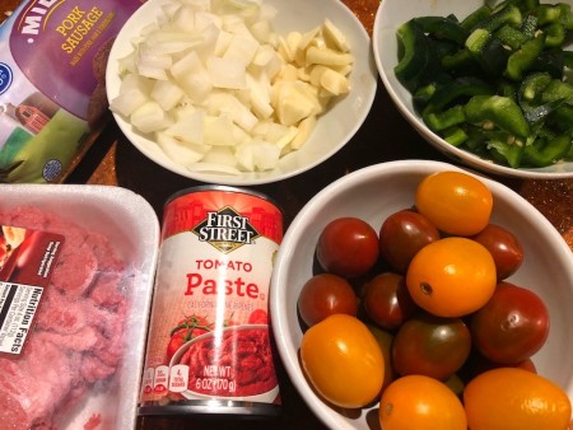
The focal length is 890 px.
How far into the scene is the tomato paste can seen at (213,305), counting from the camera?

0.34 meters

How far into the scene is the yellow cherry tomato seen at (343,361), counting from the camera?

0.31 meters

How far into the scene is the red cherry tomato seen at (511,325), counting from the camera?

0.32 meters

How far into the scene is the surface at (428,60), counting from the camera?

0.39 meters

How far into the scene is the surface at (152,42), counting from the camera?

0.39 meters

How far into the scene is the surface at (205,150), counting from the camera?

0.40 meters

